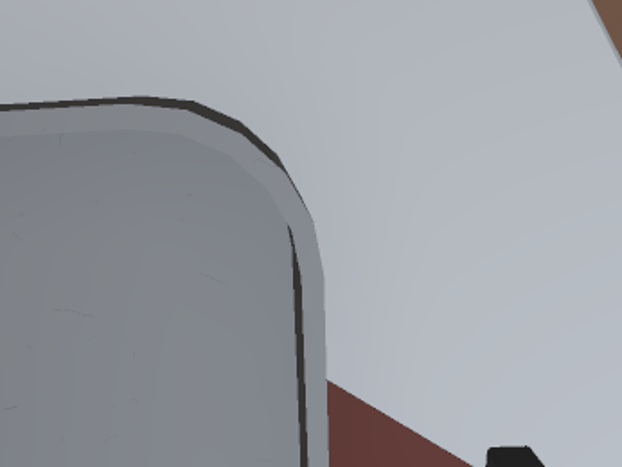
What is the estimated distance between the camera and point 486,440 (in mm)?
241

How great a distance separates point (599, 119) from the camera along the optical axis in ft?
0.70

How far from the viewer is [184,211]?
0.667 feet

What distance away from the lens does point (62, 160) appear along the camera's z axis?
0.20 m

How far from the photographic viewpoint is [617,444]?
9.73 inches

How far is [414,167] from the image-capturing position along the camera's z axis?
0.696ft
